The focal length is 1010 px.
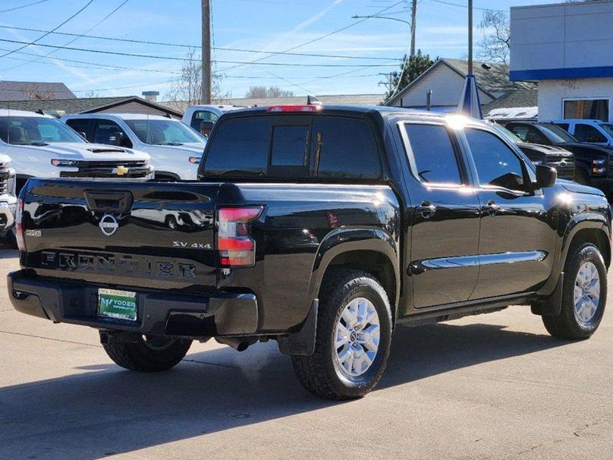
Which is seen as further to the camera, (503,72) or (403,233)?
(503,72)

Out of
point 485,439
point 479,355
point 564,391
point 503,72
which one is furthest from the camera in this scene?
point 503,72

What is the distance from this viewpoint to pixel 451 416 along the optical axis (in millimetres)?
6255

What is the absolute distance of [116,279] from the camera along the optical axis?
6219mm

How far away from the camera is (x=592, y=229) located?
9185 millimetres

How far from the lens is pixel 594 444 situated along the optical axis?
5712mm

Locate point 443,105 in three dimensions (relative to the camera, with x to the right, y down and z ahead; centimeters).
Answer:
(845, -770, 6246)

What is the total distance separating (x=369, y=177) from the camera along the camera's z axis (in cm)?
712

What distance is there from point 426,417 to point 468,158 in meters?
2.40

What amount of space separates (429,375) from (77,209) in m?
2.83

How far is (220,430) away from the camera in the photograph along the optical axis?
5.92 m

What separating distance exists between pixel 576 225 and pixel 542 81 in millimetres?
26558

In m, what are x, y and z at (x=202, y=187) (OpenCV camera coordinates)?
(-0.60, -0.25, 5.91)

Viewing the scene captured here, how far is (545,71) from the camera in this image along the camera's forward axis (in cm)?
3354

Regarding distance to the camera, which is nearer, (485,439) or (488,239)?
(485,439)

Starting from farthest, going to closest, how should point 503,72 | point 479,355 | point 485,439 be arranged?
point 503,72 → point 479,355 → point 485,439

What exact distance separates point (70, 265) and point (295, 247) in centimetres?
150

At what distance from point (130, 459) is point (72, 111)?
53.8 m

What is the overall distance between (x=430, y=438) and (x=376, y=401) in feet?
2.96

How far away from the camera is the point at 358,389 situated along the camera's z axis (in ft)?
21.7

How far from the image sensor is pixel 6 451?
18.0ft

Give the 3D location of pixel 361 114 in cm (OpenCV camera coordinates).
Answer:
(39, -82, 718)
